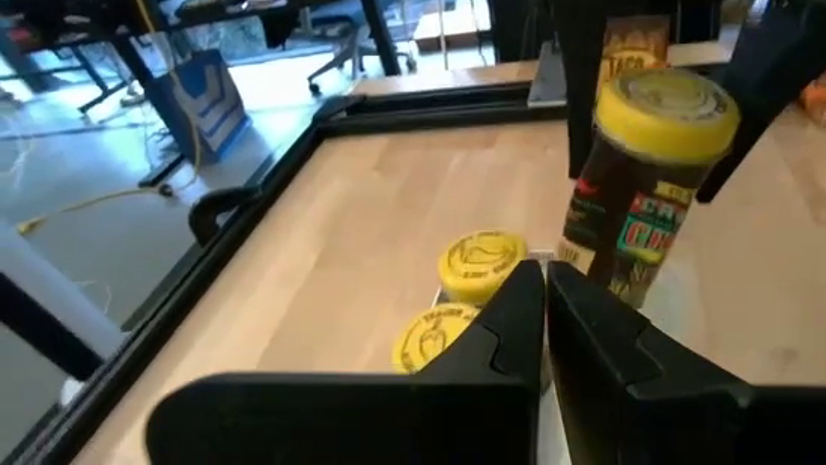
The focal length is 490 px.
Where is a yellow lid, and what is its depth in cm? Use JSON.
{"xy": [667, 113], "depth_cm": 16.0}
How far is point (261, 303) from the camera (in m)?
0.427
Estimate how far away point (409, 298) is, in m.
0.396
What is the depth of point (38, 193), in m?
2.745
